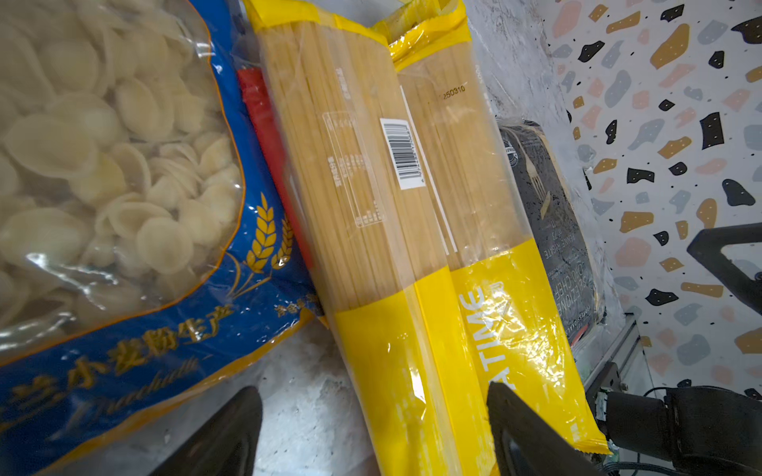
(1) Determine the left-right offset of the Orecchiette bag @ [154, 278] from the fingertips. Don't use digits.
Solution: Left by eight centimetres
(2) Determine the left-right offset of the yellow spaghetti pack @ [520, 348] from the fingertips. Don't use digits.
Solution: Right by ten centimetres
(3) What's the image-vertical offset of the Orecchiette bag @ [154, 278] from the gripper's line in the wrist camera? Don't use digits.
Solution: Up by three centimetres
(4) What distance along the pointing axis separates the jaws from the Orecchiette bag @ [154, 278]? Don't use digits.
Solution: Three centimetres
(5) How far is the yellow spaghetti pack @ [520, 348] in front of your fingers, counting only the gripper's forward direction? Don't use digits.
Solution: Seven centimetres
